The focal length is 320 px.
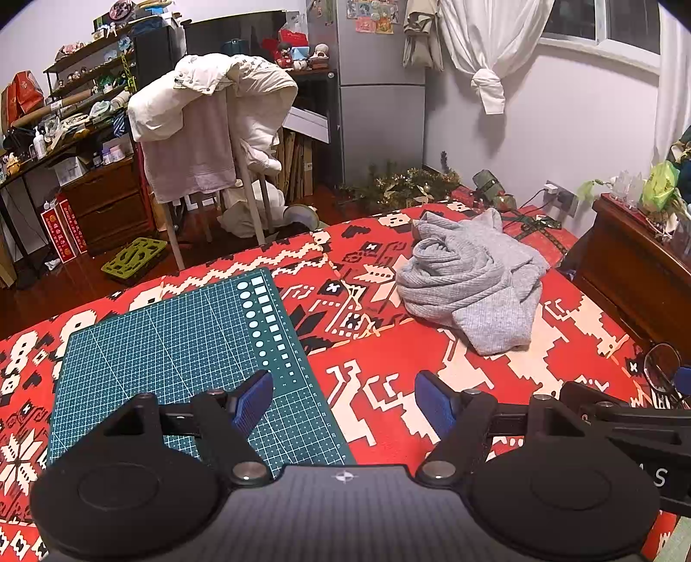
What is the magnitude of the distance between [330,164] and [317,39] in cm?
77.5

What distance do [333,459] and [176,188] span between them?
0.991 meters

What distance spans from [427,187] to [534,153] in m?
0.613

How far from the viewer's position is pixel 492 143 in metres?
1.301

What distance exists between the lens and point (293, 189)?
67.41 inches

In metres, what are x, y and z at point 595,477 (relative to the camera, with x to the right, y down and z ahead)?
(0.054, 0.038, 0.045)

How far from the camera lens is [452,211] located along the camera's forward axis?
48.6 cm

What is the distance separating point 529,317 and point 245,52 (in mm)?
1658

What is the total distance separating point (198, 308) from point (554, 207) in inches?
52.37

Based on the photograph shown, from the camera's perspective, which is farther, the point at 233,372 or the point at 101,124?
the point at 101,124

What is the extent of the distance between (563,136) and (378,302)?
1.198 meters

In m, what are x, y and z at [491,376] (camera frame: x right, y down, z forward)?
(0.128, 0.066, 0.257)

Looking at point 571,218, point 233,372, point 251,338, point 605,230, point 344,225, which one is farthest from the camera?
point 571,218

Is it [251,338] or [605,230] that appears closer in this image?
[251,338]

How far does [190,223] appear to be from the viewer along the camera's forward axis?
1599mm

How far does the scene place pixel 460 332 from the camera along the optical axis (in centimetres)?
29.9

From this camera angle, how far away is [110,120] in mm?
1116

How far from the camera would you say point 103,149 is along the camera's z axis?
1.231 m

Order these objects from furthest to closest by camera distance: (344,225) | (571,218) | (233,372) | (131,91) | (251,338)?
(131,91) → (571,218) → (344,225) → (251,338) → (233,372)

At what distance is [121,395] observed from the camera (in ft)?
0.830

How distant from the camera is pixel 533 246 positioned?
0.925 metres

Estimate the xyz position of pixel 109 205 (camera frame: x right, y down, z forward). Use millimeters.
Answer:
(-1308, -535, 1376)

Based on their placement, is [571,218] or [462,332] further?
[571,218]
